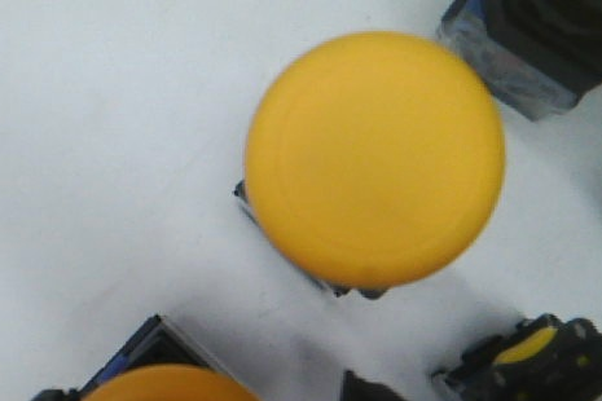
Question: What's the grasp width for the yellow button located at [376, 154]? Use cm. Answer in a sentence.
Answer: Edge to edge, the yellow button located at [376, 154] spans 3.7 cm.

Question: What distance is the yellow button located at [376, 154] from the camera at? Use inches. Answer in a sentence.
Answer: The yellow button located at [376, 154] sits 3.7 in from the camera.

